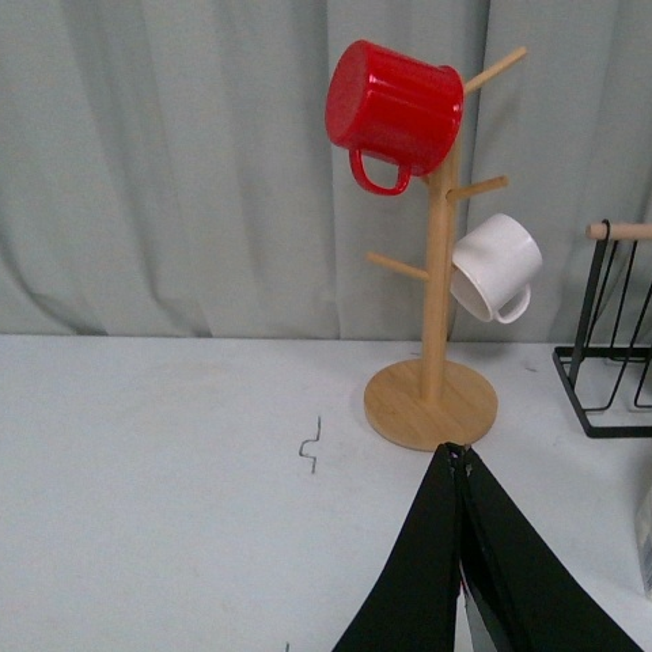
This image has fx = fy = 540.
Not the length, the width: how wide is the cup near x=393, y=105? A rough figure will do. 9 centimeters
